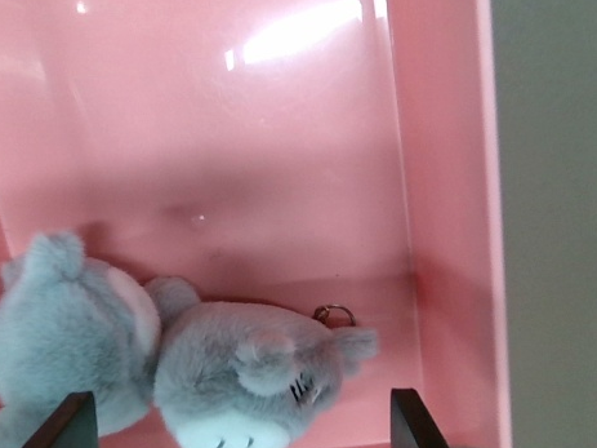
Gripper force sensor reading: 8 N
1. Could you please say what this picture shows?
The picture shows grey plush toys lying in a pink plastic container, with dark gripper tips at the bottom edge.
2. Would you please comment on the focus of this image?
The image is somewhat soft and slightly blurry.
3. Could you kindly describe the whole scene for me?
A glossy pink container fills most of the view, with fuzzy grey plush toys near its lower left and a small metal ring attached by one of them. Two dark gripper tips reach in from the bottom edge. A plain greyish surface is visible to the right of the container.
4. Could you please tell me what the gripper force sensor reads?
The gripper force sensor reads 8 N.
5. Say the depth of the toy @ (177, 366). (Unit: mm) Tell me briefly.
The depth is 217 millimetres.
